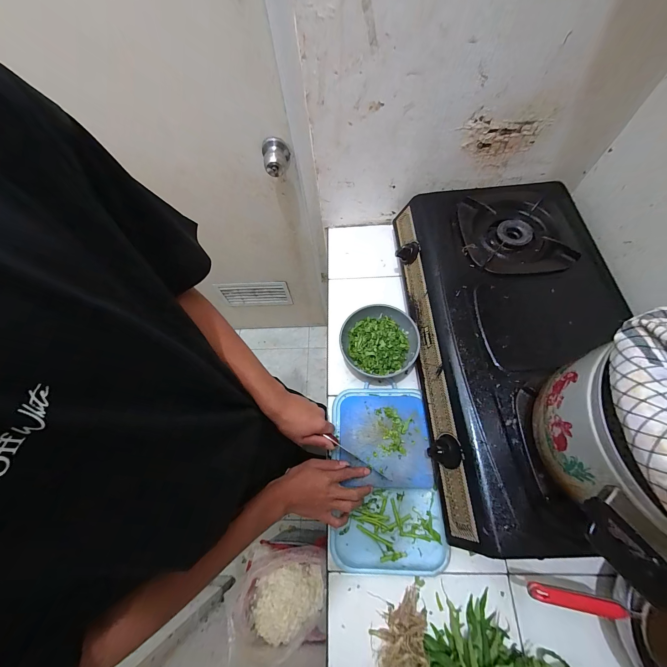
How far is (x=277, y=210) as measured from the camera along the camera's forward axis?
842 millimetres

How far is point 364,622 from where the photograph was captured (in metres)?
0.460

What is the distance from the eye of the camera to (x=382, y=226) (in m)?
0.793

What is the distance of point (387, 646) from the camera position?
443 mm

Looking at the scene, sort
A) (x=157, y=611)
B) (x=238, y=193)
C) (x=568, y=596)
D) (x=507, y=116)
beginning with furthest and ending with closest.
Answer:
(x=238, y=193) > (x=507, y=116) > (x=568, y=596) > (x=157, y=611)

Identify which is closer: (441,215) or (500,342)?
(500,342)

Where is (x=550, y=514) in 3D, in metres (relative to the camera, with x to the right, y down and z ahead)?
(0.309, 0.257, 0.405)

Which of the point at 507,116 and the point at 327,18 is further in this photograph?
the point at 507,116

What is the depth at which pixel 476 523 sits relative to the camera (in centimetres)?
42.2

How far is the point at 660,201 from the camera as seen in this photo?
0.531m

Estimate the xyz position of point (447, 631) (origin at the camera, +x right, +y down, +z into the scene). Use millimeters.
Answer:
(179, 466, 447)

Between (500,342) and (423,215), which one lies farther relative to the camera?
(423,215)

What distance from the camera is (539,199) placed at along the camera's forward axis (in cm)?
61.9

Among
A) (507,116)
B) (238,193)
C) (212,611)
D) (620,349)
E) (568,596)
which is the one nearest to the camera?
(620,349)

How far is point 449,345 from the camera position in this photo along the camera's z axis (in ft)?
1.709

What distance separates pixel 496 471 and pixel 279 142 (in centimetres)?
79.5

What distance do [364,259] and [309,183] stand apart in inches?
9.65

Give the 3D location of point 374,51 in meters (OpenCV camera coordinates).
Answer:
(0.066, -0.452, 0.457)

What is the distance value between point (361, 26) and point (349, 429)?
66.6 centimetres

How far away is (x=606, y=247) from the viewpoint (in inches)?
23.67

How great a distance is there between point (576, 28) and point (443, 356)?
0.552 metres

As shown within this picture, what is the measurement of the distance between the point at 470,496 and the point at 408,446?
0.128 m

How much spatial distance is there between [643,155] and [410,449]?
73.5 cm
